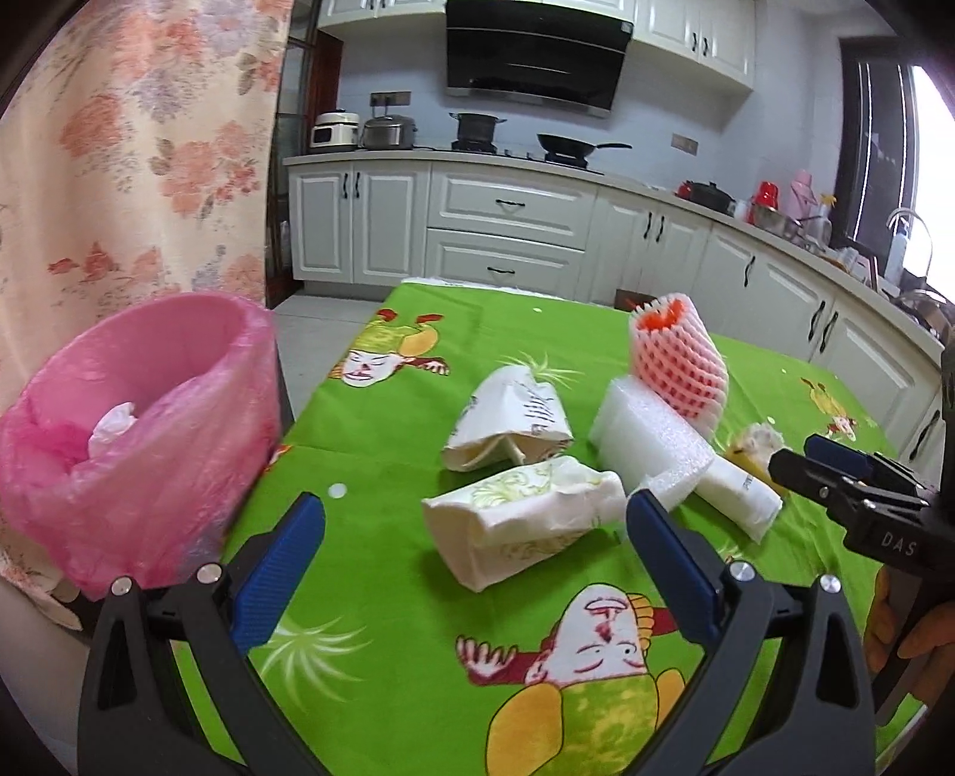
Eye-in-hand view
Hey, quick question: would the package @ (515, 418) be narrow enough for the gripper if the fingers open to 100mm? (yes/no)
=> yes
Pick the package as your reference: is the pink bag @ (216, 418) to the left or to the right in the frame?
=> left
